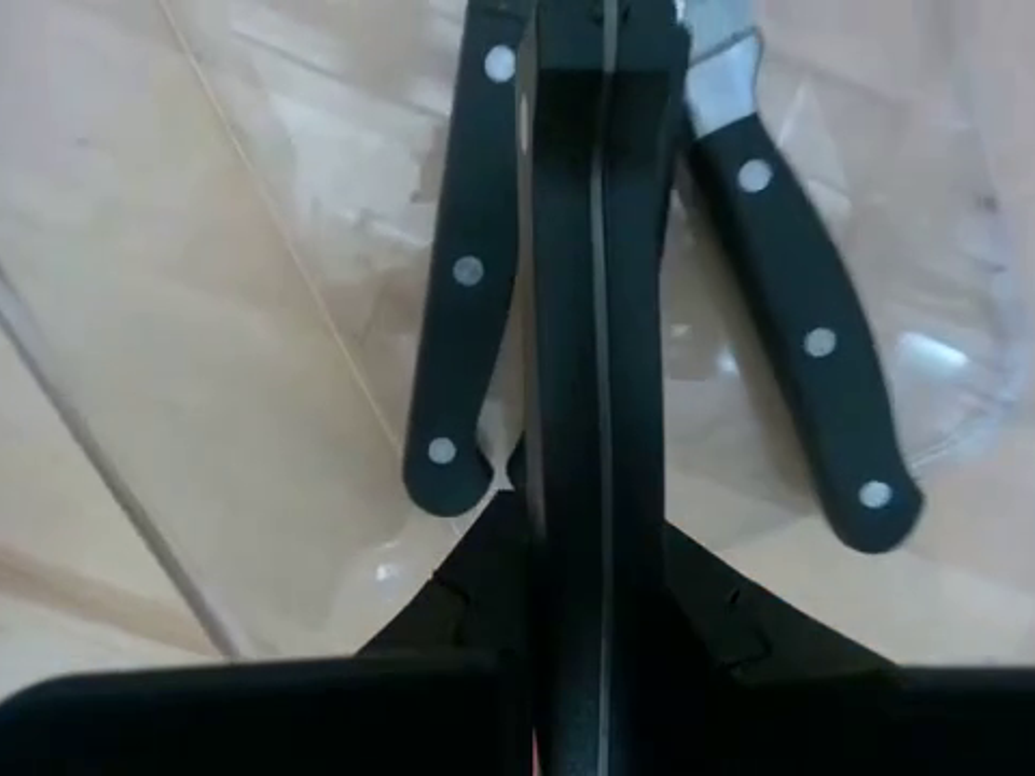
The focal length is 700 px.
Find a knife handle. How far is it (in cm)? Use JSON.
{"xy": [773, 236], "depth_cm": 14.1}
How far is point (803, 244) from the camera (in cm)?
14.2
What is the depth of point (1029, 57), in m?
0.15
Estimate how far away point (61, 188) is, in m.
0.15
